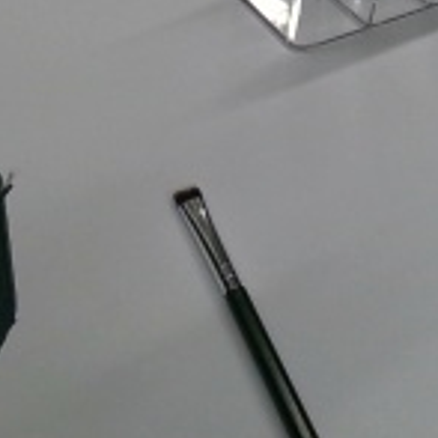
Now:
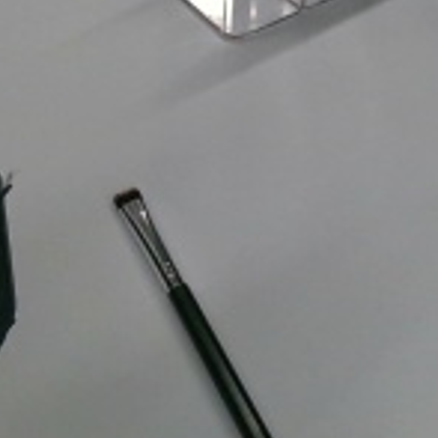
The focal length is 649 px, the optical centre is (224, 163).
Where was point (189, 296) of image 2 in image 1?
[246, 298]
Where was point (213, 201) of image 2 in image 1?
[271, 206]
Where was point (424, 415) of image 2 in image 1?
out of view
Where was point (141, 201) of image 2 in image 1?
[201, 199]
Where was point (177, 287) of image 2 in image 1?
[234, 289]
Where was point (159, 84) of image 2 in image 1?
[222, 87]
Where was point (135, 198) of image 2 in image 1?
[195, 196]
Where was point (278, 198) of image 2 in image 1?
[336, 209]
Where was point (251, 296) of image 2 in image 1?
[306, 304]
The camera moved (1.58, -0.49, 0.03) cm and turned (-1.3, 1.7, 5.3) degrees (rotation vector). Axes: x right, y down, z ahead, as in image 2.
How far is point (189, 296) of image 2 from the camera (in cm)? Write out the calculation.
In image 1: (246, 298)
Lens distortion: small
With the camera's turn undone = (246, 298) rotated by (1.3, -1.7, -5.3) degrees = (238, 281)
Disparity in x = 238 - 189 = 49 px
Pixels from centre = 238 - 224 = 14 px
Depth = (focal length * move right - pixels from centre * move ahead) / disparity = (649 * 1.58 - 14 * 0.03) / 49 = (1025.42 - 0.42) / 49 = 1025 / 49 = 20.9 cm
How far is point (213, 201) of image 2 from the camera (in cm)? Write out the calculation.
In image 1: (271, 206)
Lens distortion: small
With the camera's turn undone = (271, 206) rotated by (1.3, -1.7, -5.3) degrees = (255, 188)
Disparity in x = 255 - 213 = 42 px
Pixels from centre = 255 - 224 = 31 px
Depth = (focal length * move right - pixels from centre * move ahead) / disparity = (649 * 1.58 - 31 * 0.03) / 42 = (1025.42 - 0.93) / 42 = 1024.49 / 42 = 24.4 cm
